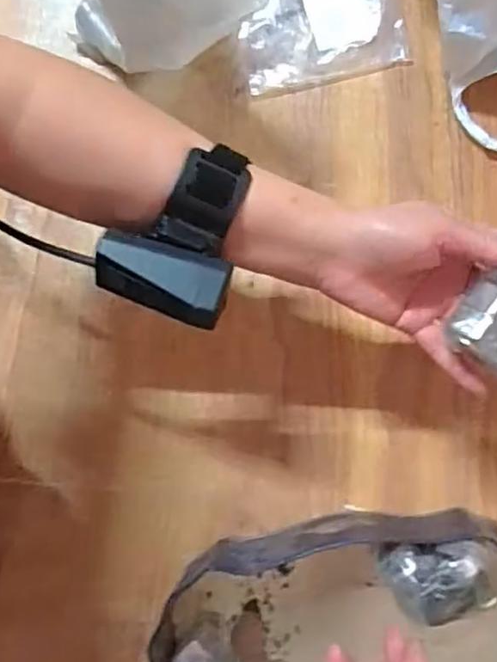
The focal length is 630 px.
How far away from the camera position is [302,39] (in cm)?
47.3

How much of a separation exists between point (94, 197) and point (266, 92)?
209mm

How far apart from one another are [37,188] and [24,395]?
0.206 metres

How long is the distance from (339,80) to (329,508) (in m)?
0.322

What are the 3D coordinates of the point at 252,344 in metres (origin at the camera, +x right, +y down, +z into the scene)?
(0.005, 0.004, 0.486)

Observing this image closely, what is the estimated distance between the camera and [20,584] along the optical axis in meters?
0.501

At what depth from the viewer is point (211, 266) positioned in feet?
1.088

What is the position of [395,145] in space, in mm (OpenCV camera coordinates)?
(116, -148, 469)

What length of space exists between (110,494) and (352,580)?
0.581 ft

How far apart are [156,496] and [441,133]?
341 millimetres

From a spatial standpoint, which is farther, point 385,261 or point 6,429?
point 6,429

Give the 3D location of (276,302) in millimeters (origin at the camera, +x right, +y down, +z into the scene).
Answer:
(23, -26, 481)

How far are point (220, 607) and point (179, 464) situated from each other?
0.095 metres

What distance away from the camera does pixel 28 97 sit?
317 millimetres

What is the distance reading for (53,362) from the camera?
504 millimetres

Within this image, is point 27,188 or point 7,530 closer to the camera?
point 27,188

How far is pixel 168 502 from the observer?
48.1 cm

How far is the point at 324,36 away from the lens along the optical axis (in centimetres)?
47.0

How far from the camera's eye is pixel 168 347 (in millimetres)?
493

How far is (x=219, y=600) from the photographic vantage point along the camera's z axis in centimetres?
47.4
